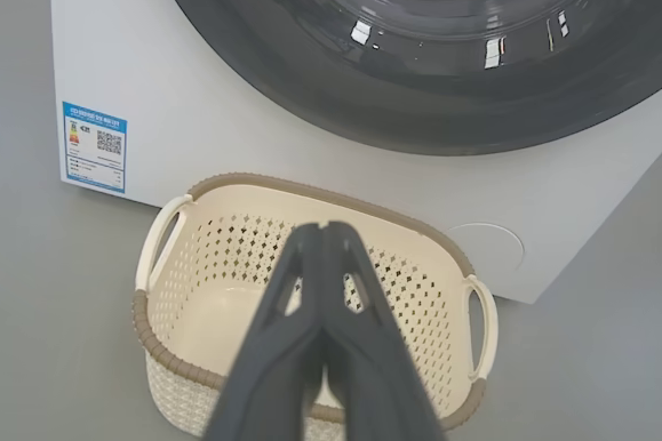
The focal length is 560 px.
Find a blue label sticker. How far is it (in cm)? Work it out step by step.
Pixel: (93, 130)
Endpoints: (64, 146), (125, 149)
Apparent span = √((125 − 64)² + (149 − 146)²) = 61 px
Real span ≈ 6.5 cm
Distance from the camera = focal length × real span / apparent span = 560 × 6.5 / 61 = 59.7 cm
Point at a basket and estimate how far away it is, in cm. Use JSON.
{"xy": [230, 222], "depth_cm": 54.0}
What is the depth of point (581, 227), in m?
0.58
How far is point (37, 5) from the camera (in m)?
0.80
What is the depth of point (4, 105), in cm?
66.8
